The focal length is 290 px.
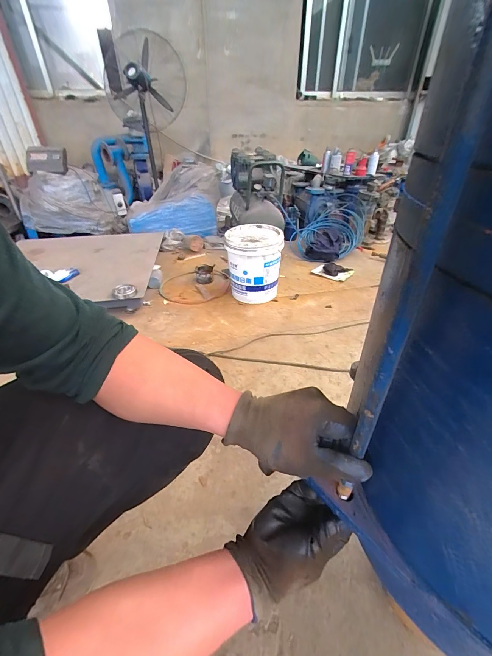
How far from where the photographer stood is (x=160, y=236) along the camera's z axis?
190.0cm

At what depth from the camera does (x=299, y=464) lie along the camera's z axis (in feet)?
0.95

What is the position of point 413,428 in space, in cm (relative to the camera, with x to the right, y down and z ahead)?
(13.6, 8.1, 23.4)

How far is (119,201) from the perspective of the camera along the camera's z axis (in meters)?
2.47

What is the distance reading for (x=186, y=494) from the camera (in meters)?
0.71

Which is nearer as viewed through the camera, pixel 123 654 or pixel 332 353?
pixel 123 654

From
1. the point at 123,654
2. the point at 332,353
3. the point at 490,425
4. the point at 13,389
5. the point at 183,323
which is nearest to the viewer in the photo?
the point at 490,425

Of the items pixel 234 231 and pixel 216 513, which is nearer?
pixel 216 513

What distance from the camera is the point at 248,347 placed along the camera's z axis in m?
1.15

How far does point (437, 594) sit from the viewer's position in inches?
10.06

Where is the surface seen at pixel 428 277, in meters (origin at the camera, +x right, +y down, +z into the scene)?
(0.115, -0.032, 0.181)

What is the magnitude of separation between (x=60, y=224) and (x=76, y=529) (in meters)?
2.12

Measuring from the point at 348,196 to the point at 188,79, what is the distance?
1514 millimetres

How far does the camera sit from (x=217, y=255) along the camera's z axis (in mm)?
1877

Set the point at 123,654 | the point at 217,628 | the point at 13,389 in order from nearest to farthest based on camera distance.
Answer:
the point at 123,654 → the point at 217,628 → the point at 13,389

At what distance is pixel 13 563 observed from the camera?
0.30m

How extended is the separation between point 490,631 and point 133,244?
193.6 cm

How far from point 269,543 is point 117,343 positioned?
0.30 metres

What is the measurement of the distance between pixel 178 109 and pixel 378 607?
275.5 cm

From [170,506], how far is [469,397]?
71.1cm

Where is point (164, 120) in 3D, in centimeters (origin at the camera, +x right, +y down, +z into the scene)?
(-60.8, -154.6, 214.5)

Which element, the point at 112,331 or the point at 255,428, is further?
the point at 112,331

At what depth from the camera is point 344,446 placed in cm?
30.7
